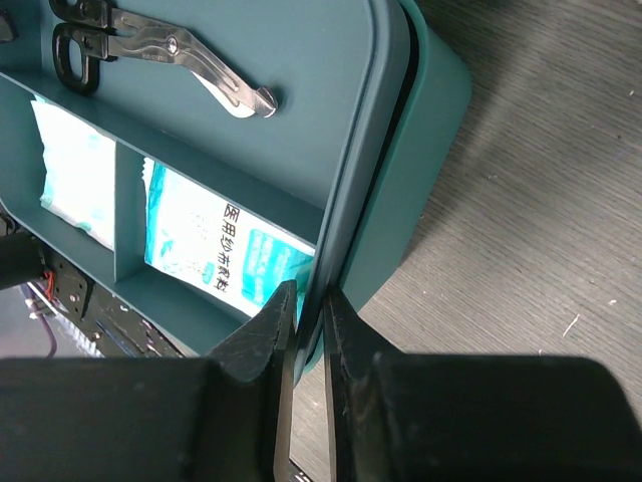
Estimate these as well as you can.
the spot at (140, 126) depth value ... 18.2 centimetres.
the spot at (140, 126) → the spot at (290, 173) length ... 8.2 centimetres.
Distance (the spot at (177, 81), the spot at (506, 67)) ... 16.9 centimetres.
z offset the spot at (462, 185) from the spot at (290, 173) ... 8.4 centimetres.
